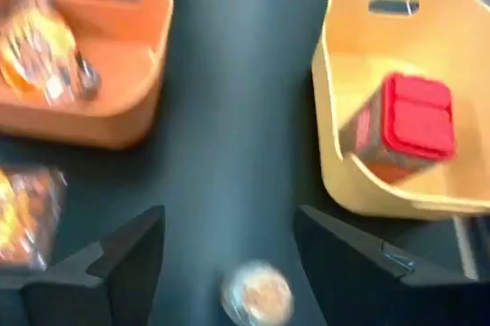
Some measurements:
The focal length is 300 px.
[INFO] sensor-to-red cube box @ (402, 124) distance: 0.19 m
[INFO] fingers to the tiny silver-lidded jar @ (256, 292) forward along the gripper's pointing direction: 0.04 m
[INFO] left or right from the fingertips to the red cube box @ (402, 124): right
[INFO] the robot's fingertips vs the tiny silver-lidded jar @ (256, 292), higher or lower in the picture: higher
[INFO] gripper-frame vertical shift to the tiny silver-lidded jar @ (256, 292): down by 0.07 m
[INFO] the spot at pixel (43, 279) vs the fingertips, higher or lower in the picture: lower
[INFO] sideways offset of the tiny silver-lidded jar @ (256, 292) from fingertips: right by 0.02 m
